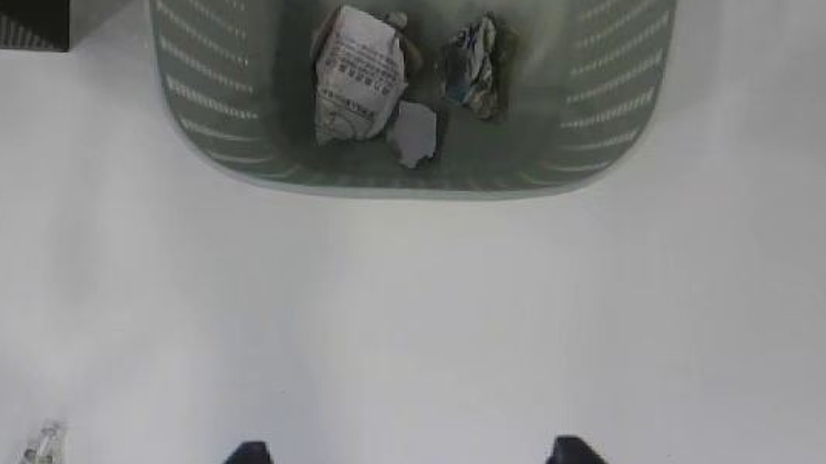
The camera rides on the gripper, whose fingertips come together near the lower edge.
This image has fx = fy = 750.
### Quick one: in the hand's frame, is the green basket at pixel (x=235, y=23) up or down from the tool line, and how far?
50 millimetres up.

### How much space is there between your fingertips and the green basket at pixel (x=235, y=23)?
Around 222 millimetres.

